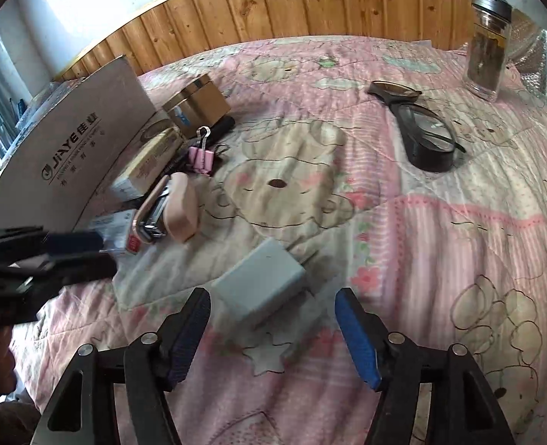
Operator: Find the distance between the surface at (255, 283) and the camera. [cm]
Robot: 11.4 centimetres.
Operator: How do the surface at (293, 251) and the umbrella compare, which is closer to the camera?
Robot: I can't tell, because I don't see any umbrella.
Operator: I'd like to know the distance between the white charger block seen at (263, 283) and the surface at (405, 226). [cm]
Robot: 9.5 centimetres.
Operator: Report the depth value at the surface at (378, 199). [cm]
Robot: 14.6 centimetres.
